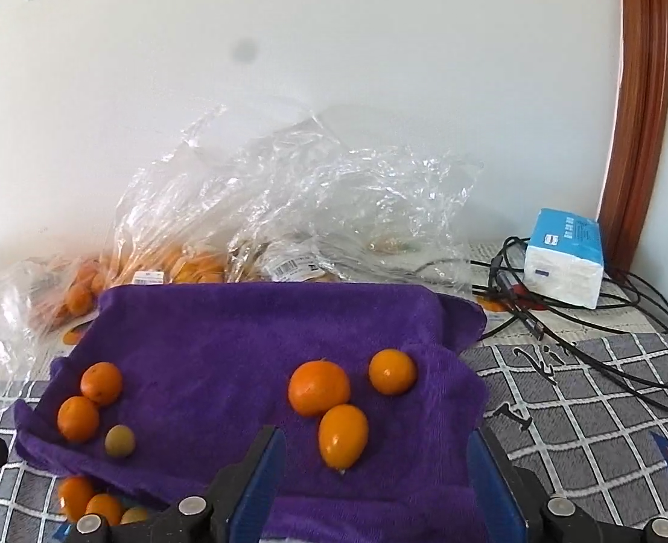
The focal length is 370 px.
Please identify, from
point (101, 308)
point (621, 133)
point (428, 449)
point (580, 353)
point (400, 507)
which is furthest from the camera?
point (621, 133)

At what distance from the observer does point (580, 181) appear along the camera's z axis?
17.70 inches

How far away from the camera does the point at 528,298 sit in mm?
356

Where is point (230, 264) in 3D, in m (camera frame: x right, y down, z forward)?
(-0.117, -0.011, 0.411)

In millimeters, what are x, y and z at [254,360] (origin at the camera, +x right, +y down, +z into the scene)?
(-68, 73, 306)

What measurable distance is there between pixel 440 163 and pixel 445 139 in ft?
0.407

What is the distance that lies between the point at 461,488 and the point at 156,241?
0.415 metres

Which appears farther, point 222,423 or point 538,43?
point 538,43

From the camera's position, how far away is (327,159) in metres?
0.407

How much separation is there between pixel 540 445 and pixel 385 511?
0.400 feet

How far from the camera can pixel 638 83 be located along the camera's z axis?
0.331 metres

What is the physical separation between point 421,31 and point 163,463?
0.497 m

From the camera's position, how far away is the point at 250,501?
7.3 centimetres

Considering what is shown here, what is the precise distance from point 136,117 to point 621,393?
0.612 meters

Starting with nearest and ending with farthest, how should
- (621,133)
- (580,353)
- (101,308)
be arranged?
(580,353) < (101,308) < (621,133)

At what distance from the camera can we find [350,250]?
388 mm

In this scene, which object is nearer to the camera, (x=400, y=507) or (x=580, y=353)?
(x=400, y=507)

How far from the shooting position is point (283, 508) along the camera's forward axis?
16.6cm

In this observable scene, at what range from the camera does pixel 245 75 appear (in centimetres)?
39.4

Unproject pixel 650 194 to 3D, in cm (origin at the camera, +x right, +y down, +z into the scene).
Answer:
(44.0, -13.7, 38.5)

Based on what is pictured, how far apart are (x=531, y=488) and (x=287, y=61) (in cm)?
45.2

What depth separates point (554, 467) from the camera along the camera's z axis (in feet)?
0.608

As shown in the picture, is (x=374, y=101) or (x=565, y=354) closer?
(x=565, y=354)
